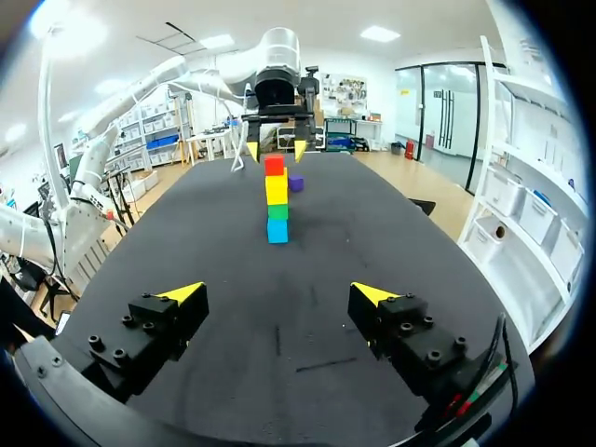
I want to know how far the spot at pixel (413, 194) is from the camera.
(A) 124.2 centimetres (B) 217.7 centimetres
B
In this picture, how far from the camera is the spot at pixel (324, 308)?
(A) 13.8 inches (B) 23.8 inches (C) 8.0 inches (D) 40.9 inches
C
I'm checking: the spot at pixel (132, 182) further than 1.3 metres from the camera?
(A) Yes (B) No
A
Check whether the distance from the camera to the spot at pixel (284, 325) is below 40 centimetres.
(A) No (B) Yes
B
